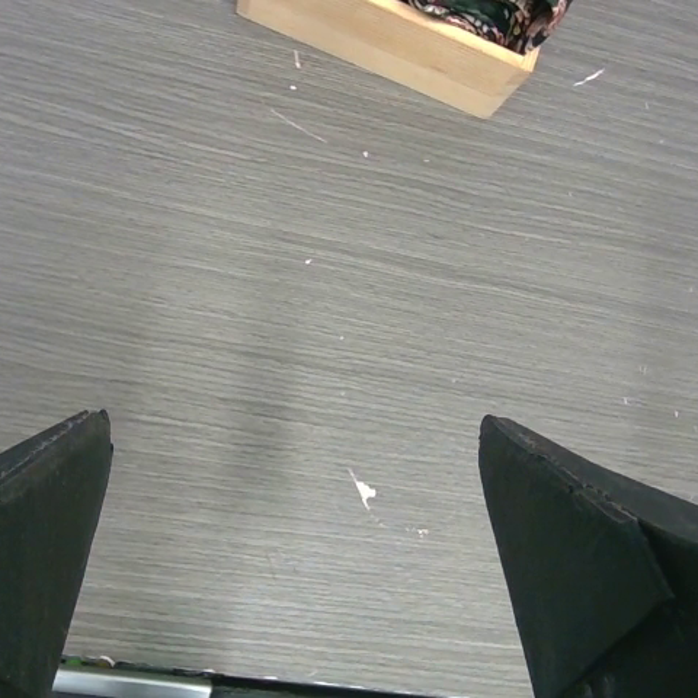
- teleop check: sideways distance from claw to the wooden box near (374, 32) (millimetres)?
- 39 millimetres right
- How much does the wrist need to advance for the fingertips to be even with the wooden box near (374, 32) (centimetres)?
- approximately 26 centimetres
